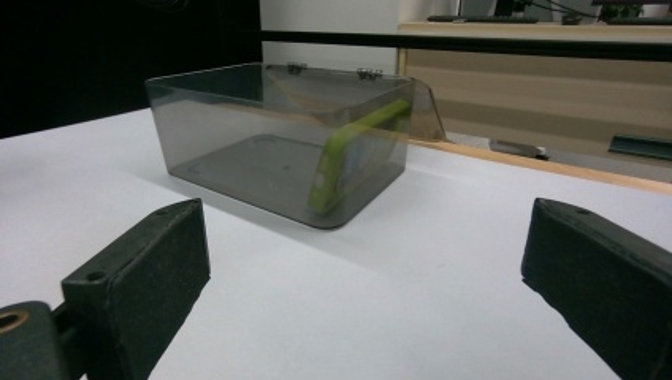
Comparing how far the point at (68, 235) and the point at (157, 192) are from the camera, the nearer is the point at (68, 235).
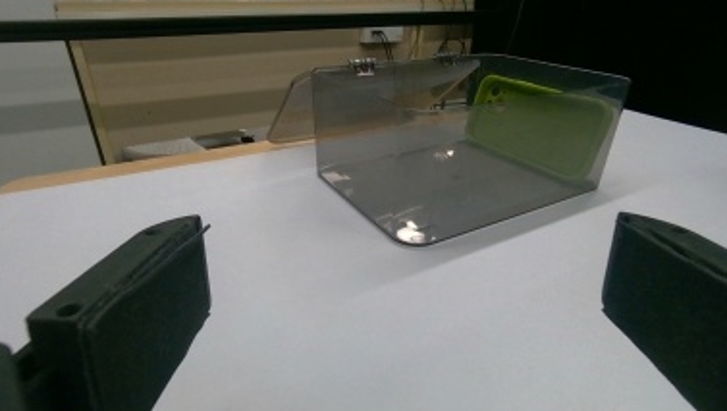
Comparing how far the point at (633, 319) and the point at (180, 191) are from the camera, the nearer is the point at (633, 319).
